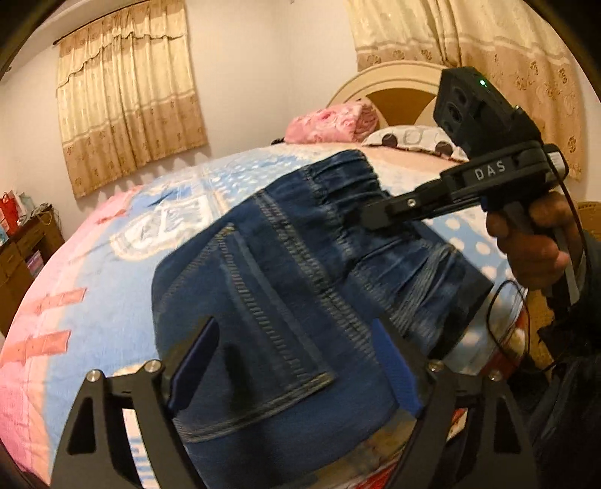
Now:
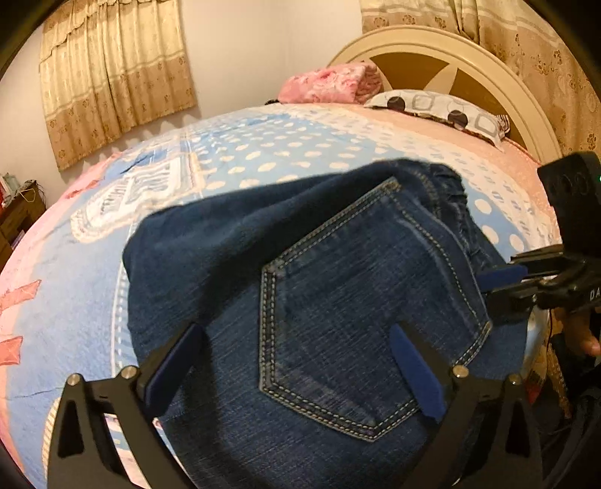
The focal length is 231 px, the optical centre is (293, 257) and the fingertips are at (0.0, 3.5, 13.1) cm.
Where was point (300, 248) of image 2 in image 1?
[304, 257]
